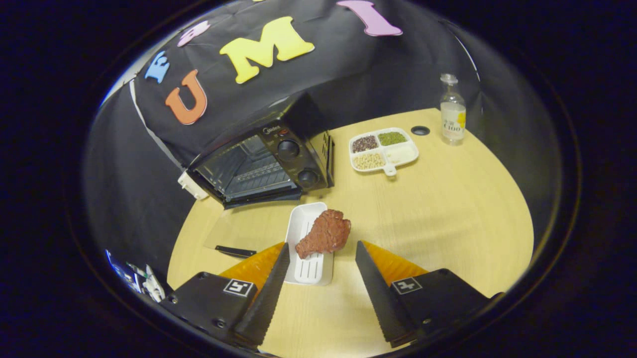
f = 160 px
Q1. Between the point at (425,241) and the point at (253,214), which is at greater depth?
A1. The point at (253,214).

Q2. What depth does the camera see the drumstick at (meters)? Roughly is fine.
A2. About 0.19 m.

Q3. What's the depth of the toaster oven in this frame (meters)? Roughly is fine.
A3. About 0.45 m.

